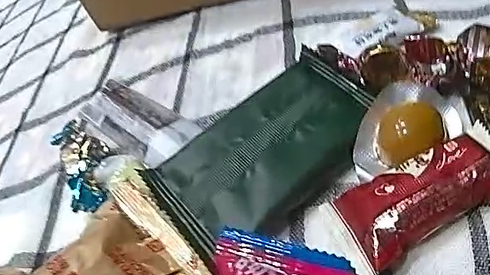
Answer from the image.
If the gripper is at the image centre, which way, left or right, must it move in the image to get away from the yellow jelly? Left.
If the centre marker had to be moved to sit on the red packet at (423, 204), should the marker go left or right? Right.
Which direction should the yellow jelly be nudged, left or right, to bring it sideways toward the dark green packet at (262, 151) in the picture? Left.
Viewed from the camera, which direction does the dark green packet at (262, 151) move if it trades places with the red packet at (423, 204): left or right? Right.
